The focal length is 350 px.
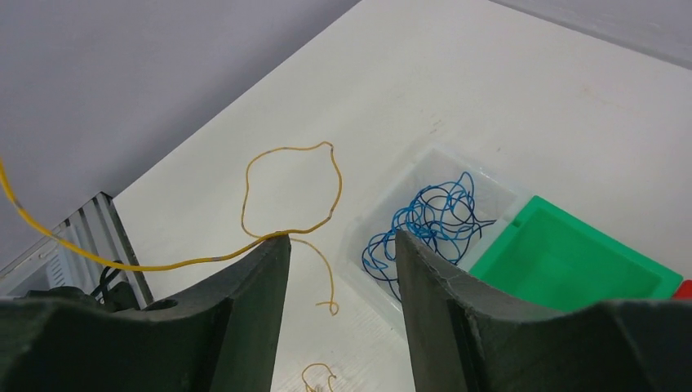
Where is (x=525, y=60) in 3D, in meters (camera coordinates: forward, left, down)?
(0.504, -0.262, -0.196)

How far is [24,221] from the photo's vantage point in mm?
589

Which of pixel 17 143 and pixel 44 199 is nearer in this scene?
pixel 17 143

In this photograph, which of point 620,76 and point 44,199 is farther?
point 44,199

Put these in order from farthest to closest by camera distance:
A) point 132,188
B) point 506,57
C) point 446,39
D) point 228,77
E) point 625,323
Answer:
point 228,77
point 132,188
point 446,39
point 506,57
point 625,323

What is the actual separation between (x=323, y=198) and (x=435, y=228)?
0.520 feet

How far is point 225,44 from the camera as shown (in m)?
0.625

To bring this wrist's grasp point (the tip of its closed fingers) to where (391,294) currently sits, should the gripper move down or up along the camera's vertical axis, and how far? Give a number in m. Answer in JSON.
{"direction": "down", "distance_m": 0.091}

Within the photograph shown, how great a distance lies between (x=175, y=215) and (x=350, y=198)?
11.27 inches

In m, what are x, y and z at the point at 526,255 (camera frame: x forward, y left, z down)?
(0.373, -0.194, 0.061)

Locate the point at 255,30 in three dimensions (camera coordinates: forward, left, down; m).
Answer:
(0.642, 0.163, -0.305)

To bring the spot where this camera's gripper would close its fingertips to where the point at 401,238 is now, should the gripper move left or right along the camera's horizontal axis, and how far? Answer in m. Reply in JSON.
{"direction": "right", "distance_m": 0.024}

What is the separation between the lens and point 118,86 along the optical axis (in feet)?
1.832

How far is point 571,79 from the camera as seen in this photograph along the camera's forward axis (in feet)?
1.533

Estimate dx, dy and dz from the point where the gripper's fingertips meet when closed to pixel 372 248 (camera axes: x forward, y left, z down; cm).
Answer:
(26.0, -3.4, 4.3)

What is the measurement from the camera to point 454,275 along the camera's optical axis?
0.095m

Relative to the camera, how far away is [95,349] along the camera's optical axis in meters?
0.039

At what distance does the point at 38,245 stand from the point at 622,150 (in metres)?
0.893

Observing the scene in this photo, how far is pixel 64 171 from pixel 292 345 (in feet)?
1.624

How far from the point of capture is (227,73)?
0.658 meters

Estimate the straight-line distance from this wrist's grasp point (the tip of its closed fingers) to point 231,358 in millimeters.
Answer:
81

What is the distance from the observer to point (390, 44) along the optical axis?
0.601m

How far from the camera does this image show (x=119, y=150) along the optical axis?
62.0cm

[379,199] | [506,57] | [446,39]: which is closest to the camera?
[379,199]

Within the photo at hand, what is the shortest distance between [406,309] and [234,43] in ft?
2.103

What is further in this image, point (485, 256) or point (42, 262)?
point (42, 262)

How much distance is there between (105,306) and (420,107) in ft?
1.737
